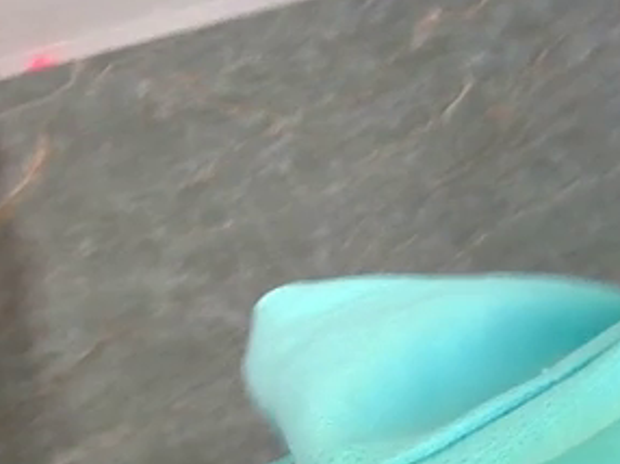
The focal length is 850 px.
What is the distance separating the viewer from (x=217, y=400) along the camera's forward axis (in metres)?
0.47

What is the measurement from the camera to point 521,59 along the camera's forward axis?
1.906 ft

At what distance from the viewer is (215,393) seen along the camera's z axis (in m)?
0.47

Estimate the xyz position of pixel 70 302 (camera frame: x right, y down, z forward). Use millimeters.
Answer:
(-142, 43, 512)

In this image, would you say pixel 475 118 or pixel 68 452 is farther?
pixel 475 118

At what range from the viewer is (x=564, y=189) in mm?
527

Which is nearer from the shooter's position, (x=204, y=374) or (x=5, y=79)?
(x=204, y=374)

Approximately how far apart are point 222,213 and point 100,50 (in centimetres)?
16.1

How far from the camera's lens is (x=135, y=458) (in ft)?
1.51

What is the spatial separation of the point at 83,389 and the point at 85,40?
0.836 feet

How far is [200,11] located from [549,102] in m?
0.25

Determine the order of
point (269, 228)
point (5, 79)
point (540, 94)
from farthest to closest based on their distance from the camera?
point (5, 79) > point (540, 94) > point (269, 228)

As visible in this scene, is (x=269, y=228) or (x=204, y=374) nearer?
(x=204, y=374)

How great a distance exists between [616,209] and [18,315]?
366mm

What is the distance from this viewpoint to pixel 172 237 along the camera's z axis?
529 millimetres

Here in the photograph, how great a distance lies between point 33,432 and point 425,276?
0.791 ft

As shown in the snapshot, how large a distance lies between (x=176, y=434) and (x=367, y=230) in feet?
0.55

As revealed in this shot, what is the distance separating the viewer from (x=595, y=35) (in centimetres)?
58.8

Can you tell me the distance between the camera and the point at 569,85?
56.8cm

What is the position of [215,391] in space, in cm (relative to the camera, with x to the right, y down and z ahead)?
(-5.3, 9.0, 47.6)

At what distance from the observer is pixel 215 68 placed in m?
0.59

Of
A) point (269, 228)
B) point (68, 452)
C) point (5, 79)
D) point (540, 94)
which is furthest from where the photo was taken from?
point (5, 79)

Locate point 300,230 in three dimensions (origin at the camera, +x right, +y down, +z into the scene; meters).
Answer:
(-0.006, 0.001, 0.526)
